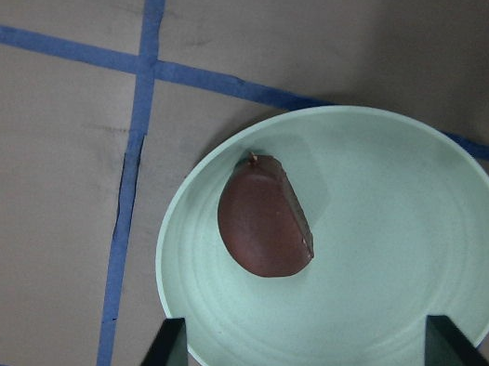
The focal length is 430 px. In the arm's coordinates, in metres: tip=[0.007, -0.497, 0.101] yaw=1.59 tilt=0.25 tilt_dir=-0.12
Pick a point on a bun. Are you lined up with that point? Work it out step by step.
Bun: at (263, 228)
Spot straight below the gripper: (298, 245)
Error right in the image ~ -0.018 m
Error up in the image ~ 0.010 m
Image right, in the arm's axes = (cos(yaw), sin(yaw)) = (cos(1.59), sin(1.59)) = (-0.019, 1.000)
Image up, in the arm's axes = (-sin(yaw), cos(yaw)) = (-1.000, -0.019)
Move = error right * image right + error up * image up = -0.018 * (-0.019, 1.000) + 0.010 * (-1.000, -0.019) = (-0.010, -0.018) m
New position = tip + move = (0.007, -0.497) + (-0.010, -0.018) = (-0.003, -0.515) m
Length of the move = sqrt((-0.010)**2 + (-0.018)**2) = 0.021 m
Lined up (within 0.02 m)? 0.021 >= 0.02, so no
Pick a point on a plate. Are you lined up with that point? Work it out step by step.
Plate: at (407, 229)
Spot straight below the gripper: (298, 245)
Error right in the image ~ 0.067 m
Error up in the image ~ -0.009 m (measured parallel to the ground, though from here the point appears above the landing spot)
Image right, in the arm's axes = (cos(yaw), sin(yaw)) = (cos(1.59), sin(1.59)) = (-0.019, 1.000)
Image up, in the arm's axes = (-sin(yaw), cos(yaw)) = (-1.000, -0.019)
Move = error right * image right + error up * image up = 0.067 * (-0.019, 1.000) + (-0.009) * (-1.000, -0.019) = (0.008, 0.067) m
New position = tip + move = (0.007, -0.497) + (0.008, 0.067) = (0.015, -0.430) m
Length of the move = sqrt(0.008**2 + 0.067**2) = 0.067 m
Lined up (within 0.02 m)? 0.067 >= 0.02, so no
